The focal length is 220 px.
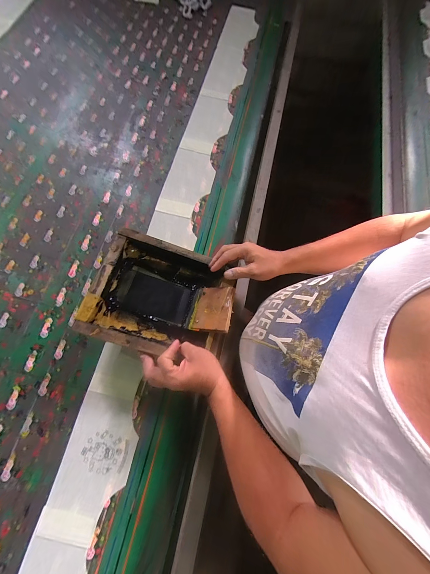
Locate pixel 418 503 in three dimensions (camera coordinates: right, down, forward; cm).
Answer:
(13.4, 14.3, 14.8)

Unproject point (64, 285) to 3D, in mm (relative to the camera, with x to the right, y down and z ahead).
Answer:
(-378, -4, 562)

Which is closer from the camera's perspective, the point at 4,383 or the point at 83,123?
the point at 4,383

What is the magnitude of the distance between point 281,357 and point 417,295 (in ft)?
0.581

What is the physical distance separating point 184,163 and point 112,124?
0.953 ft

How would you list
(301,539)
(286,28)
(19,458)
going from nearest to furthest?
(301,539) → (19,458) → (286,28)

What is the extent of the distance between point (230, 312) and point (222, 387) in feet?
0.471

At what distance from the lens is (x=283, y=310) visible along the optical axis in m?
0.372

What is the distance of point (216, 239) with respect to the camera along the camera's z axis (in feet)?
2.079

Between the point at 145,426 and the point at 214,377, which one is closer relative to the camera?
the point at 214,377

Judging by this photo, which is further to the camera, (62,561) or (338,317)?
(62,561)

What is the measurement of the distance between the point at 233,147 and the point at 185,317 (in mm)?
576

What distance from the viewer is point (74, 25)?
0.868 metres

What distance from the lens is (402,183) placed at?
0.745 meters

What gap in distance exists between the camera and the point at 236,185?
691 millimetres

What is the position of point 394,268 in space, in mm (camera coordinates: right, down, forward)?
(192, -19, 240)

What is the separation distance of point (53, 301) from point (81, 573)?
1.723ft

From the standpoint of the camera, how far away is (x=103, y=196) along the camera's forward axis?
64.6 centimetres

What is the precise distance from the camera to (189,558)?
1.358 ft

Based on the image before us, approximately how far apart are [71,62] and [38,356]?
3.324 ft

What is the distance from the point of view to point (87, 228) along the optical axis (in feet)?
2.009

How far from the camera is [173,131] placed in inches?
28.96

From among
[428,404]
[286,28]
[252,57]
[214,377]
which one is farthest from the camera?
[286,28]
